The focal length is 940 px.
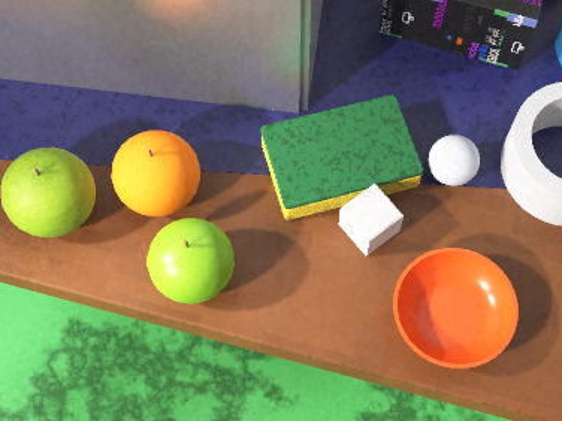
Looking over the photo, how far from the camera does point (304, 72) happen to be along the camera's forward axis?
28.10 inches

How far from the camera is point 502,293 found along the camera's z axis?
68.6 centimetres

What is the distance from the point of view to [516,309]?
26.52 inches

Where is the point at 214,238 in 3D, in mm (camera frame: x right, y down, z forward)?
(-47, 19, 668)

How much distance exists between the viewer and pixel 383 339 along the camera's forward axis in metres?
0.689

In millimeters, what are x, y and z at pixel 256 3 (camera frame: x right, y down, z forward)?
(-17, -140, 636)

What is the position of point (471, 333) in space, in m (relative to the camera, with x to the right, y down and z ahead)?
(0.140, 0.091, 0.686)

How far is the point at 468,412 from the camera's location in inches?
52.67

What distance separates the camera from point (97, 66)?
741 millimetres

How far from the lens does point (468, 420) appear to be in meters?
1.333

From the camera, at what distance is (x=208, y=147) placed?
754 mm

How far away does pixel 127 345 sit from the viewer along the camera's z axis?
1.385 metres

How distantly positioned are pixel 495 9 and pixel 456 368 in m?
0.278
